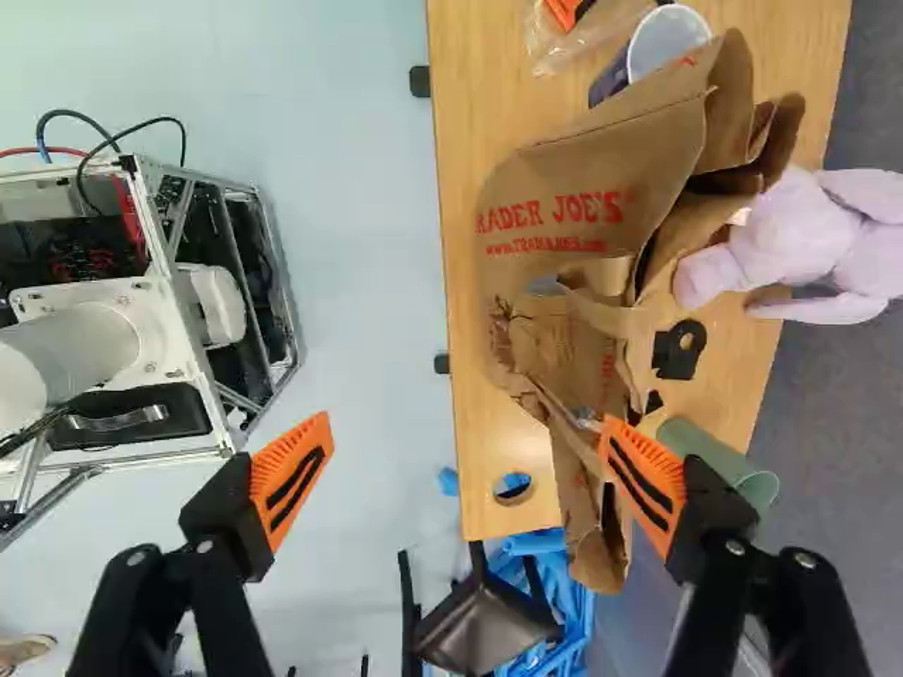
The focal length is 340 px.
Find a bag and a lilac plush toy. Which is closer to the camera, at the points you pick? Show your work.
Bag: at (590, 212), depth: about 26.4 cm
Lilac plush toy: at (826, 226), depth: about 40.0 cm
Depths: 26.4 < 40.0
Closer to the camera: bag
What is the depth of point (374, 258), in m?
1.08
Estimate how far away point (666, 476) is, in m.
0.10
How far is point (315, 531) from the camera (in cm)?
140.4
